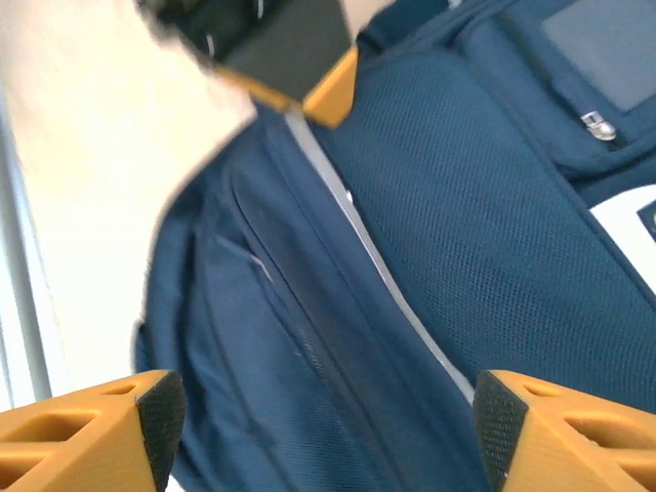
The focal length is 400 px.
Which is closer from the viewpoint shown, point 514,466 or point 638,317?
point 514,466

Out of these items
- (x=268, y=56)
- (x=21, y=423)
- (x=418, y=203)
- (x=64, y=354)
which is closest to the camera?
(x=21, y=423)

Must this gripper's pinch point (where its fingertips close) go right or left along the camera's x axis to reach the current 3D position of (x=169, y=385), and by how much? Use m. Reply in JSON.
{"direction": "left", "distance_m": 0.035}

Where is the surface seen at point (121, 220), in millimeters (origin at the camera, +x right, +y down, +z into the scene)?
(-158, -18, 311)

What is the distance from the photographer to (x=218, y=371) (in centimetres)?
18.9

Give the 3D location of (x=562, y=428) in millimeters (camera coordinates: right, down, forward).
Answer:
(38, 30, 65)

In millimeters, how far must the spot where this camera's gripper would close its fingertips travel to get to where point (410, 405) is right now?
101

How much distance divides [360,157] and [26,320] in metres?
0.272

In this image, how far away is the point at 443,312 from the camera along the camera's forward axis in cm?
18.9

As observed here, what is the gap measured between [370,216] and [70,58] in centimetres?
33.0

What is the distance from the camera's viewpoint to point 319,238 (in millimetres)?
196

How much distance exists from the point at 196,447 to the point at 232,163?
0.454ft

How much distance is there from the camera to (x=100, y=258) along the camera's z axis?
0.995 ft

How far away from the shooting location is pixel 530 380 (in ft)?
0.274

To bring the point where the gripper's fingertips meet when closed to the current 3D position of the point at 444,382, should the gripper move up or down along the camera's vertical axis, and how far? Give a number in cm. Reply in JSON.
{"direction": "down", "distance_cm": 2.8}

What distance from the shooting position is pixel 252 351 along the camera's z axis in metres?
0.184

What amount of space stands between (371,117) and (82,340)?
252 millimetres

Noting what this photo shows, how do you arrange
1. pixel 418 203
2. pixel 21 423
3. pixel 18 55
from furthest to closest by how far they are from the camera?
pixel 18 55
pixel 418 203
pixel 21 423

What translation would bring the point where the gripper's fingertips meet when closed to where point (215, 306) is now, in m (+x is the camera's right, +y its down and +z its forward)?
(-0.053, -0.004, 0.099)

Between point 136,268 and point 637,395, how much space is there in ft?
1.004

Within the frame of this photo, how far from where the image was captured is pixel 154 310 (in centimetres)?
20.6

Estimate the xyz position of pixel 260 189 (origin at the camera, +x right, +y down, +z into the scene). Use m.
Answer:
(-0.032, -0.027, 0.200)

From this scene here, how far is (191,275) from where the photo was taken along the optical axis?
20.9 centimetres

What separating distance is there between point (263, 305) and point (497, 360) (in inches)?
4.31

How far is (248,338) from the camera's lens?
7.30 inches

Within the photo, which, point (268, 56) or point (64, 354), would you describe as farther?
point (64, 354)

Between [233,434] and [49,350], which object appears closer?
[233,434]
